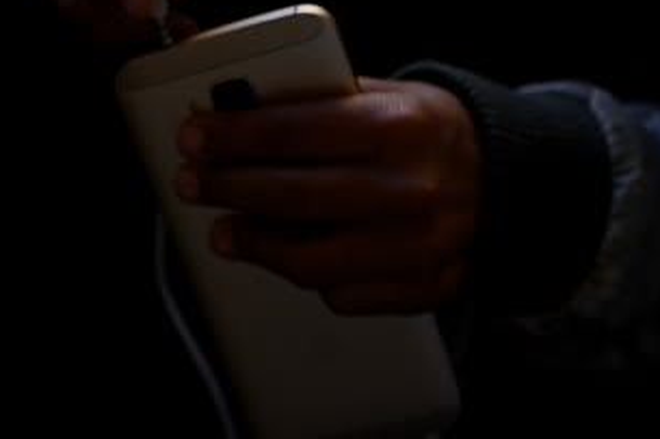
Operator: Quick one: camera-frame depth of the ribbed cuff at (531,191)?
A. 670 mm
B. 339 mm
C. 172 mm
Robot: B.
